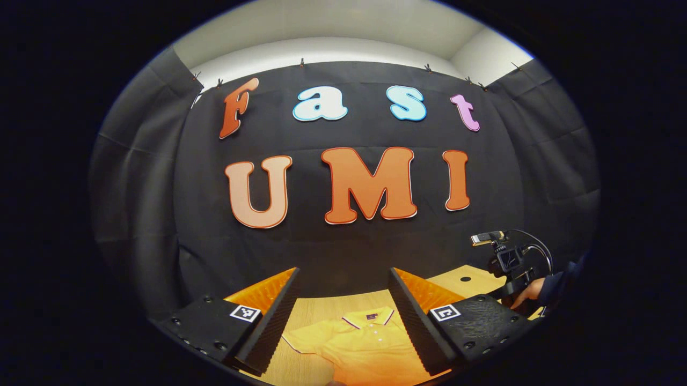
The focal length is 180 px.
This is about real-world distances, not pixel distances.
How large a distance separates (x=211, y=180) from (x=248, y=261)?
1.494 feet

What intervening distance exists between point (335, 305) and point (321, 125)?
0.88 m

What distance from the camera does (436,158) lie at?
2.338 ft

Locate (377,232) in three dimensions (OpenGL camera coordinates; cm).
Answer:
(14.1, -16.8, -69.6)

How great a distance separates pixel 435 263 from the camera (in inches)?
28.28

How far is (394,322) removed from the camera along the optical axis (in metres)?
0.42

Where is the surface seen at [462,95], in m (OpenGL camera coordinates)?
(0.795, 0.776, -0.735)

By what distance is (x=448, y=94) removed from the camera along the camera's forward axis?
2.387 feet

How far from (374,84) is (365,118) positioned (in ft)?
0.88

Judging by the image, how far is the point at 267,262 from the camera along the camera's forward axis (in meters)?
0.65

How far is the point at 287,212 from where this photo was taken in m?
0.66

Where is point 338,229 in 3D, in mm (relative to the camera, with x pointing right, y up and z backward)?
(-20, -147, -682)

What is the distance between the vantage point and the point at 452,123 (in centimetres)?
72.5

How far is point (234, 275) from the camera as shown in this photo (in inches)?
24.11

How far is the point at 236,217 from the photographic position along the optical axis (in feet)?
2.08

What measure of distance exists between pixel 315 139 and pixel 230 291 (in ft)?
3.04

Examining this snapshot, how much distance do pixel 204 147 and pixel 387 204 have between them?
3.094 ft

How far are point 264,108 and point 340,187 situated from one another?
585 mm
